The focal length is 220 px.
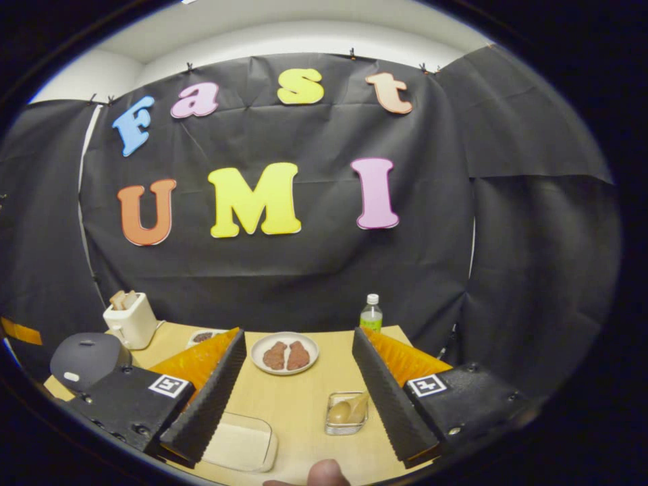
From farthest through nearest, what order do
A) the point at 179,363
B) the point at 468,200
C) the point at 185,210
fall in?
the point at 468,200
the point at 185,210
the point at 179,363

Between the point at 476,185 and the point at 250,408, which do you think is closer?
the point at 250,408

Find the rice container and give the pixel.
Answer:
(239, 442)

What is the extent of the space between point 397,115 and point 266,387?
3.995 feet

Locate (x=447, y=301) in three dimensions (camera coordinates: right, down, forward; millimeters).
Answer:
(580, 295, 844)

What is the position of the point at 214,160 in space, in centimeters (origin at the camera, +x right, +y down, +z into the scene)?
(-41.3, -36.9, 70.7)

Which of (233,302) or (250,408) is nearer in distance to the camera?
(250,408)

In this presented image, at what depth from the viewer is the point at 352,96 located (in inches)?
29.10

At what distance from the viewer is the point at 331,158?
775 millimetres

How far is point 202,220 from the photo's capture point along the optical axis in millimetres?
725

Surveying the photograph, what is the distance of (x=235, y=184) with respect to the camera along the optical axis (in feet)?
2.433

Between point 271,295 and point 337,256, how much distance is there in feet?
1.015

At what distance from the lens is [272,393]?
398 millimetres

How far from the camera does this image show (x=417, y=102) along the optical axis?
75.4cm

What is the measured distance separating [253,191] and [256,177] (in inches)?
2.50

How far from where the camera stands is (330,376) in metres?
0.466

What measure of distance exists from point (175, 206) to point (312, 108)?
0.719m

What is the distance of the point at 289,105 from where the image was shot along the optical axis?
715mm
